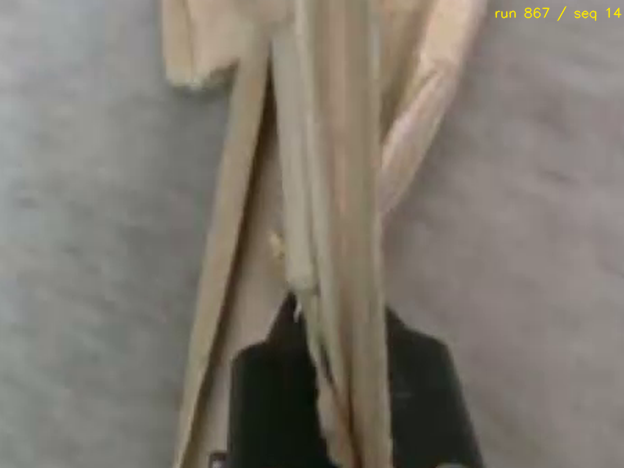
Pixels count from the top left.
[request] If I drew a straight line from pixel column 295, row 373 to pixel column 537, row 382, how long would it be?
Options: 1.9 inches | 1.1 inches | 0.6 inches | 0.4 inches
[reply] 1.9 inches
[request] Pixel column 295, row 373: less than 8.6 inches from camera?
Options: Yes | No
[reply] Yes
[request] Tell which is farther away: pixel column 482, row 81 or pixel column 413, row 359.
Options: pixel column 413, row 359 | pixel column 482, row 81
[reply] pixel column 482, row 81
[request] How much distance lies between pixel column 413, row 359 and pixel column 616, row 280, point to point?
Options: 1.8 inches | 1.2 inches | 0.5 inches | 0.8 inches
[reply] 1.8 inches
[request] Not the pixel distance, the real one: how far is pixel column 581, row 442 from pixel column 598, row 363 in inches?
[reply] 0.5 inches
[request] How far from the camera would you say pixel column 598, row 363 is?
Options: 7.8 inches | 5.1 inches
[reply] 5.1 inches
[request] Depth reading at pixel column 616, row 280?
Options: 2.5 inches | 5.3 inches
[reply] 5.3 inches
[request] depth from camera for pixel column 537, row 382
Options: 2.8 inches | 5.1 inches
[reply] 5.1 inches
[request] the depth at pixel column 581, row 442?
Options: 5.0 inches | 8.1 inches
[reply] 5.0 inches
